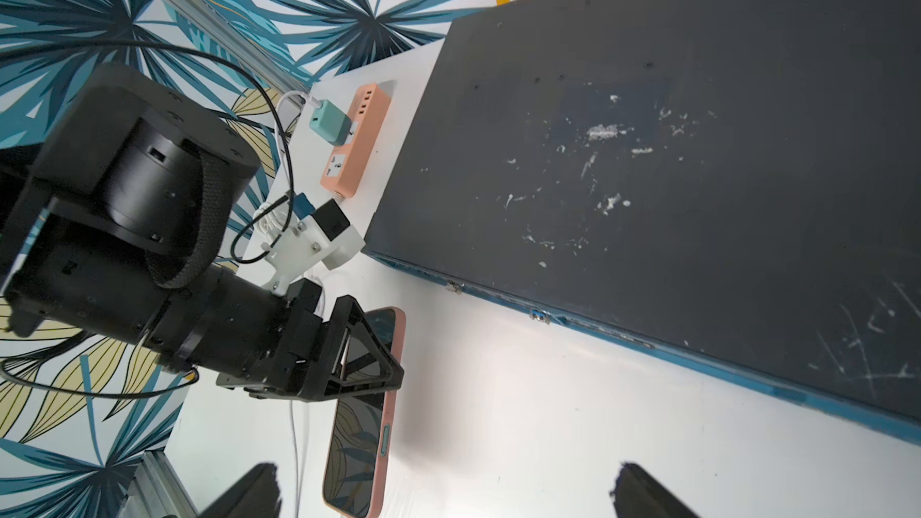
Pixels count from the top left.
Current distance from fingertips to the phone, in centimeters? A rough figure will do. 20
